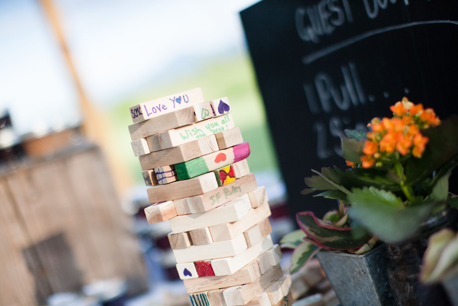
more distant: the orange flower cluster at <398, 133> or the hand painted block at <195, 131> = The hand painted block
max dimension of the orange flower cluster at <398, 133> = 6.7 cm
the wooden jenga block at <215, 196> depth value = 50.8 cm
